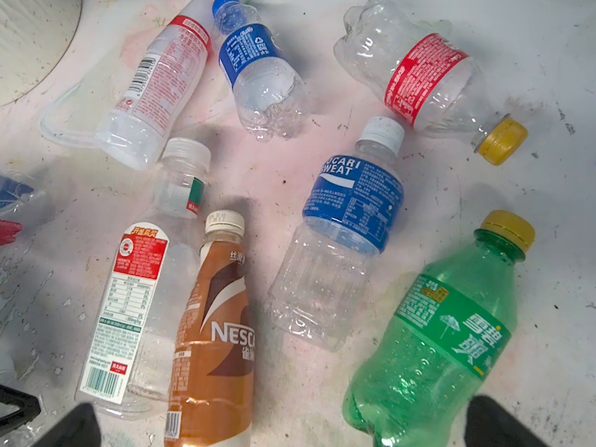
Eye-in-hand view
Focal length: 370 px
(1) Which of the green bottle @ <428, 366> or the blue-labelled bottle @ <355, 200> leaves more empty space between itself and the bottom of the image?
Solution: the blue-labelled bottle
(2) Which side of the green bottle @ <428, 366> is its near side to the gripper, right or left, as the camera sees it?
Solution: left
